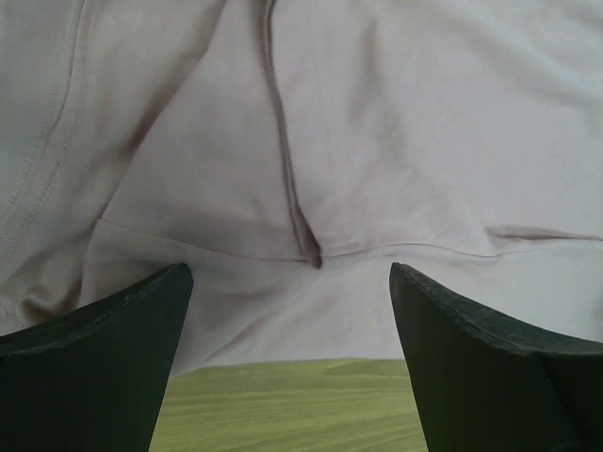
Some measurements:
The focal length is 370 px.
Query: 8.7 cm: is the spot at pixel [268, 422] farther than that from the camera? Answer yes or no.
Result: Yes.
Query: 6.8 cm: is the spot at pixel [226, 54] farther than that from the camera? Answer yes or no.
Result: Yes.
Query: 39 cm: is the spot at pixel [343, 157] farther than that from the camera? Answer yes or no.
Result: No.
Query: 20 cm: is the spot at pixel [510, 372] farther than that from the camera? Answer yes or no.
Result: No.
